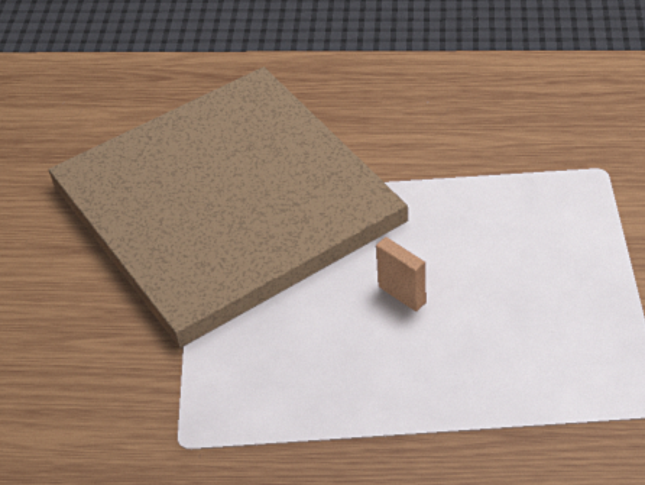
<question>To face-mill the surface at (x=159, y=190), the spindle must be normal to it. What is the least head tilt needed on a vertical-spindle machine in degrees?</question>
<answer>0</answer>
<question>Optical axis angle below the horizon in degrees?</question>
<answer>48</answer>
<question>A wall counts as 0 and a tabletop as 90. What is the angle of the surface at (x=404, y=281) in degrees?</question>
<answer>0</answer>
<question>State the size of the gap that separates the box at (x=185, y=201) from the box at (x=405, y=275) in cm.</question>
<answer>4</answer>
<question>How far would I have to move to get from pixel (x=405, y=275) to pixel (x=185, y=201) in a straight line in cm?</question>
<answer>23</answer>
